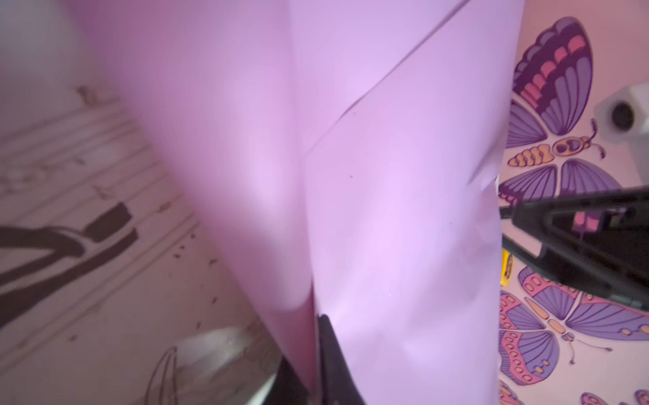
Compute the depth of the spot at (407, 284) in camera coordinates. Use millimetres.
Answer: 122 mm, roughly.
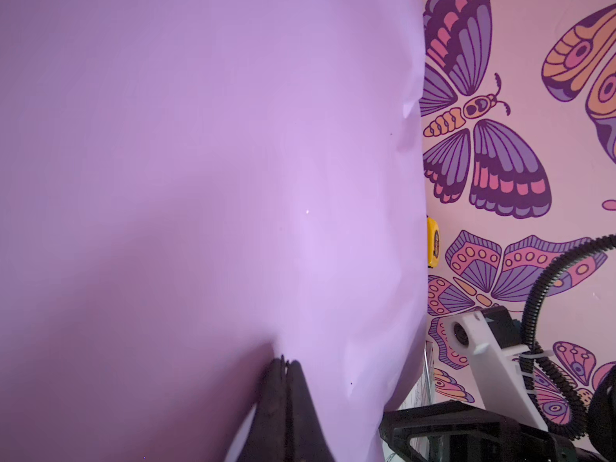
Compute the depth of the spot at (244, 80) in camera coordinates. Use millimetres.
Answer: 68 mm, roughly.
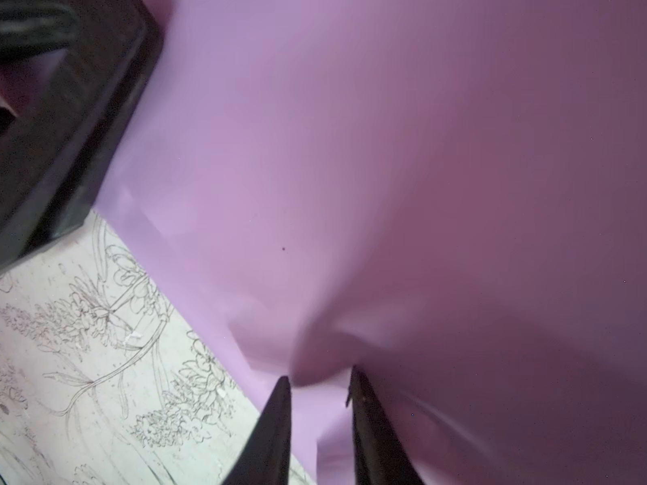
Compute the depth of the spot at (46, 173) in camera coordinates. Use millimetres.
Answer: 68 mm, roughly.
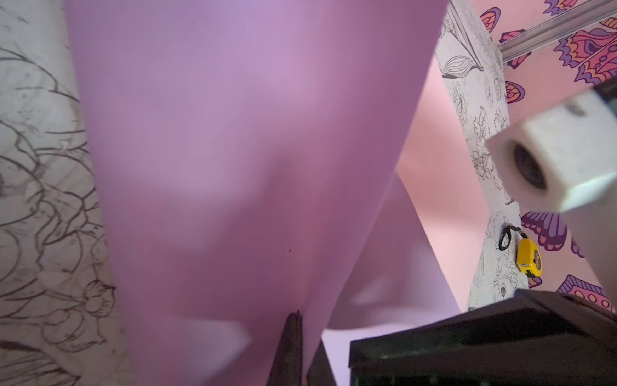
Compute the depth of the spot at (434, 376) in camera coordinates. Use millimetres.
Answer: 85 mm, roughly.
